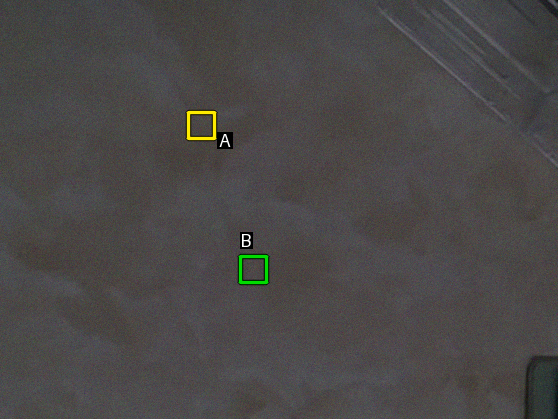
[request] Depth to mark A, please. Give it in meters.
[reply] 0.268 meters
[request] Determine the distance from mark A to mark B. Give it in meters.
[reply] 0.057 meters
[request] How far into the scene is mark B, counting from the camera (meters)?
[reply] 0.272 meters
